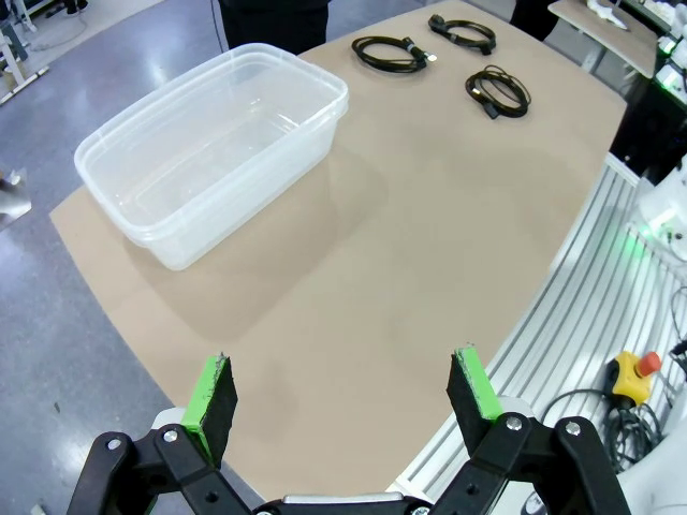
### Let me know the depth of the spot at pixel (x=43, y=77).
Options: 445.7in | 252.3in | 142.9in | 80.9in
80.9in

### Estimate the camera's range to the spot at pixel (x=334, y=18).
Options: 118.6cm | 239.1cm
239.1cm

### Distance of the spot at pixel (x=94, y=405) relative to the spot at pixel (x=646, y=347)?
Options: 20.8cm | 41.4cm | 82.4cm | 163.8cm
163.8cm

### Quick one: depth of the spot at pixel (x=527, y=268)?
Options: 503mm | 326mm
503mm

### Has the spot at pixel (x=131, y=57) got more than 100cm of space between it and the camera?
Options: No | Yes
Yes

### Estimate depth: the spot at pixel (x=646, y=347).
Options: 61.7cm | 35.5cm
61.7cm

